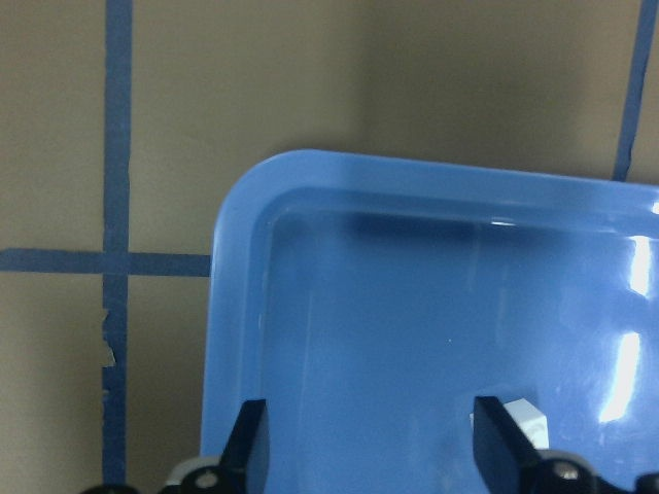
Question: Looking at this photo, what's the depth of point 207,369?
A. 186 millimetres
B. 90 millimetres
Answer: A

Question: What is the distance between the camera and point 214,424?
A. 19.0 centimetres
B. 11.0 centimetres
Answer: A

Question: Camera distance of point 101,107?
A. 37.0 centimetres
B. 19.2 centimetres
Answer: B

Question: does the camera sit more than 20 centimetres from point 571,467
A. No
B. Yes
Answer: A

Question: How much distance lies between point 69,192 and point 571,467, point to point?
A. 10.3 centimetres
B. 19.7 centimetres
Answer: B

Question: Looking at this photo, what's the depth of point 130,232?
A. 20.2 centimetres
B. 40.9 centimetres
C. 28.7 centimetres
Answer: A

